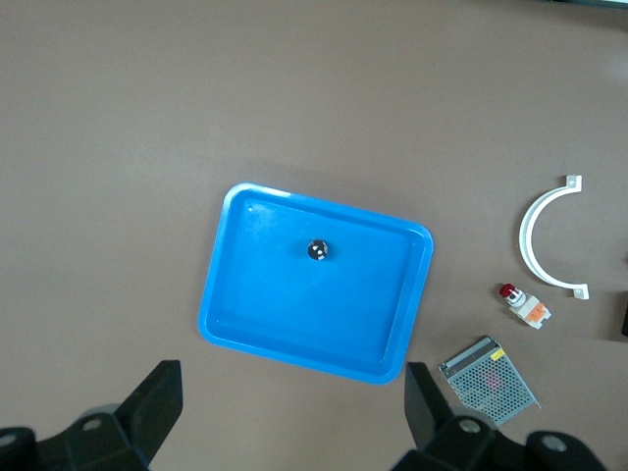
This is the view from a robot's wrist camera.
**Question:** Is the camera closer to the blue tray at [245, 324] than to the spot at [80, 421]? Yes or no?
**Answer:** No.

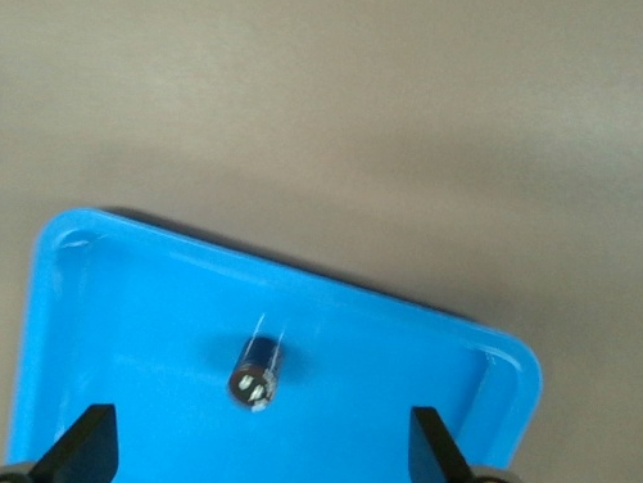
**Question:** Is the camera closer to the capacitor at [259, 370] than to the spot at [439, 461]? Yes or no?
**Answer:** No.

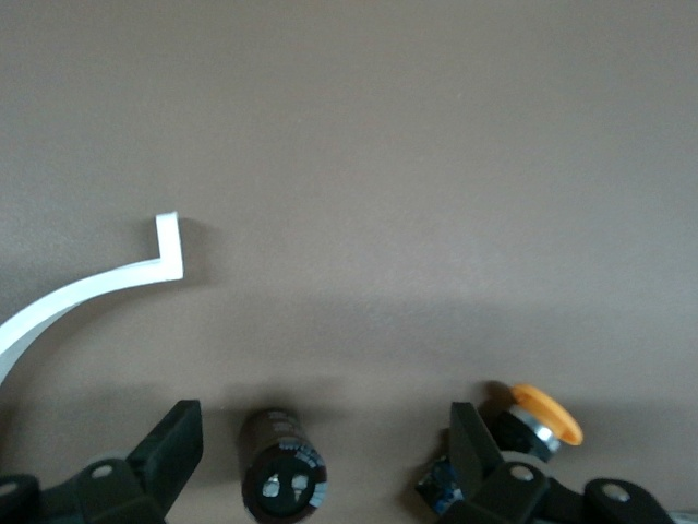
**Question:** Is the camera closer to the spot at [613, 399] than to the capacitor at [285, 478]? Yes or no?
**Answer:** No.

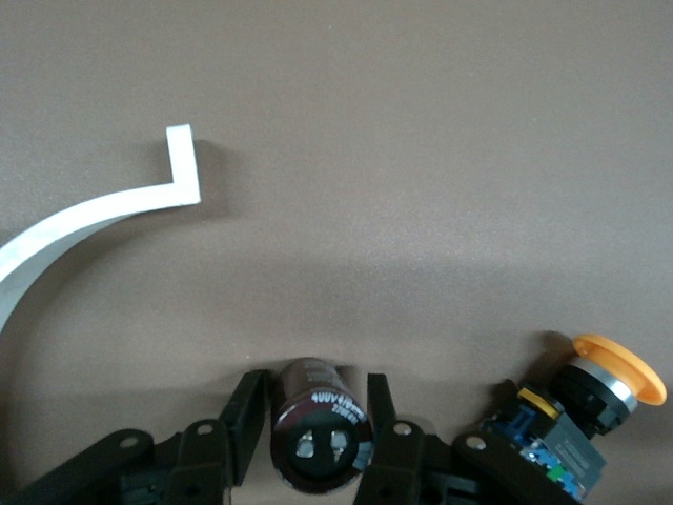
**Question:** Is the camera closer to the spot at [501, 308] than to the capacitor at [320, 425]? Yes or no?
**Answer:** No.

